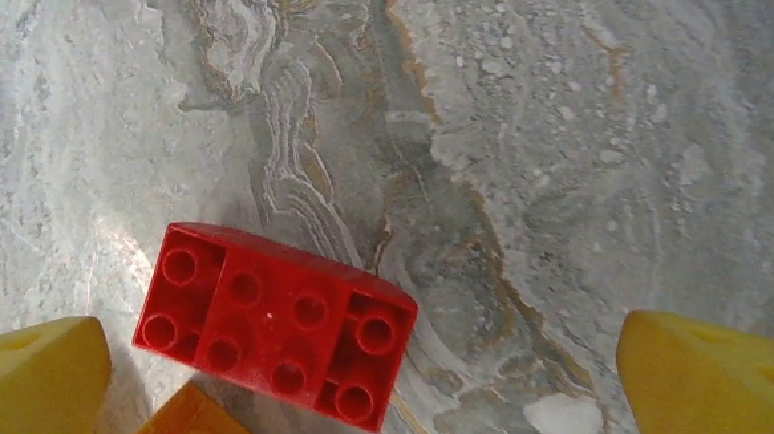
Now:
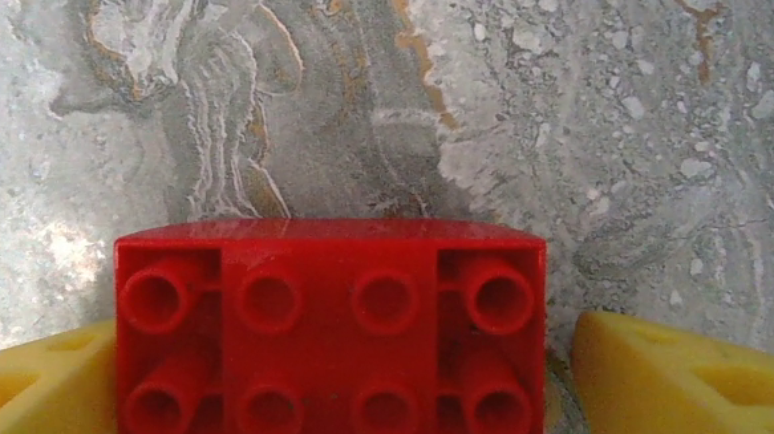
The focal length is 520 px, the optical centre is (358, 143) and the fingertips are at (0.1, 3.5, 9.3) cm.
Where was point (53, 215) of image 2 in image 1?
[176, 176]
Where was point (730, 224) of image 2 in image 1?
[636, 196]
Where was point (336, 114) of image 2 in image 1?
[362, 114]
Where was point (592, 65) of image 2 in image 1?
[537, 84]
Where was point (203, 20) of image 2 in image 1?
[278, 52]
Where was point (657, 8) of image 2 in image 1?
[582, 46]
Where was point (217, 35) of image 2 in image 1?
[286, 61]
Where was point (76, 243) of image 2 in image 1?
[190, 195]
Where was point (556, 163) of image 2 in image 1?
[512, 150]
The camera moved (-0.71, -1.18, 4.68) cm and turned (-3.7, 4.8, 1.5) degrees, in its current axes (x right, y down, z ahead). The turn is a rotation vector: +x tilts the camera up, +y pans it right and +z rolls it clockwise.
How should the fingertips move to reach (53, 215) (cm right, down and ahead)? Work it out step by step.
In image 1: (176, 176)
Lens distortion: small
Corrected for the turn = (176, 176) rotated by (3.7, -4.8, -1.5) degrees = (127, 148)
Parallax in x = 127 − 53 = 74 px
Pixels from centre = 127 − 358 = -231 px
Depth = (focal length × move right − pixels from centre × move ahead) ÷ parallax = (520 × (-0.71) − (-231) × 4.68) ÷ 74 = (-369.2 − (-1081.08)) ÷ 74 = 711.88 ÷ 74 = 9.6 cm
Right of the camera = (x − centre x) × depth ÷ focal length = (53 − 358) × 9.6 ÷ 520 = -5.6 cm
Down from the camera = (y − centre y) × depth ÷ focal length = (215 − 143) × 9.6 ÷ 520 = 1.3 cm
From the fingertips = (right, down, depth) − fingertips = (-5.6, 1.3, 9.6) − (0.1, 3.5, 9.3) = (-5.7, -2.2, 0.3) cm
Between the fingers? no
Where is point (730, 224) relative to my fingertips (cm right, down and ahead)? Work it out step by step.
In image 1: (636, 196)
Lens distortion: small
Corrected for the turn = (636, 196) rotated by (3.7, -4.8, -1.5) degrees = (582, 154)
Parallax in x = 582 − 730 = -148 px
Pixels from centre = 582 − 358 = 224 px
Depth = (focal length × move right − pixels from centre × move ahead) ÷ parallax = (520 × (-0.71) − 224 × 4.68) ÷ (-148) = (-369.2 − 1048.32) ÷ (-148) = -1417.52 ÷ (-148) = 9.6 cm
Right of the camera = (x − centre x) × depth ÷ focal length = (730 − 358) × 9.6 ÷ 520 = 6.9 cm
Down from the camera = (y − centre y) × depth ÷ focal length = (224 − 143) × 9.6 ÷ 520 = 1.5 cm
From the fingertips = (right, down, depth) − fingertips = (6.9, 1.5, 9.6) − (0.1, 3.5, 9.3) = (6.8, -2.0, 0.3) cm
Between the fingers? no
